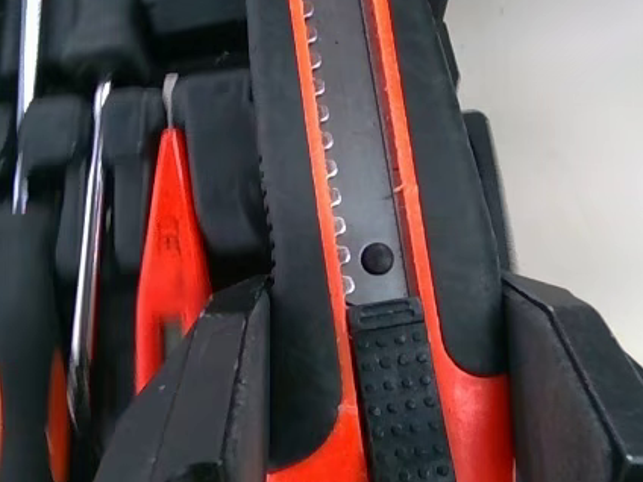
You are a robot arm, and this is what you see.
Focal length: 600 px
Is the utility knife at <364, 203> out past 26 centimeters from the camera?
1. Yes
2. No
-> 2
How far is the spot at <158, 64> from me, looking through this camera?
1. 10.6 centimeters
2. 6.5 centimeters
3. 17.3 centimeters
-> 3
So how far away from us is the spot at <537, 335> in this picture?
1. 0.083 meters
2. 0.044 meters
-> 1
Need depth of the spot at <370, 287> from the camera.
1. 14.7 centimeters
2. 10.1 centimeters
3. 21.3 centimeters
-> 2
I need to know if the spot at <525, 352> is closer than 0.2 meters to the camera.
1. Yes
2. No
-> 1
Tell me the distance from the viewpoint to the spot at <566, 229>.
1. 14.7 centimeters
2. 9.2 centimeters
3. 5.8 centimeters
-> 1
